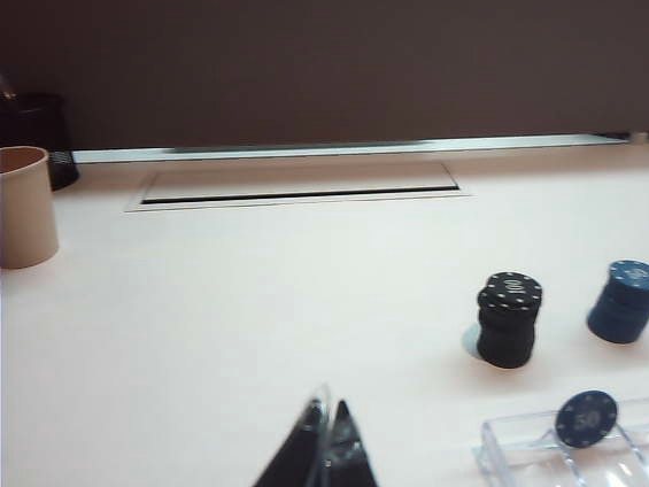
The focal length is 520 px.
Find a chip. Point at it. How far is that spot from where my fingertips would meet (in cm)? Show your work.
Where the fingertips would meet: pixel (326, 421), depth ≈ 9.5 cm
Chip: pixel (586, 418), depth ≈ 29.7 cm
Ahead = object depth − fingertip depth = 29.7 − 9.5 = 20.2 cm
Right of the fingertips ≈ 12.8 cm
Down from the fingertips ≈ 7.9 cm
Total distance = √(ahead² + right² + down²) = √(20.2² + 12.8² + 7.9²) = 25.2 cm
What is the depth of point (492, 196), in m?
0.61
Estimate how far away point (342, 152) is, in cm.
74.2
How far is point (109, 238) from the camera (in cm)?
51.5
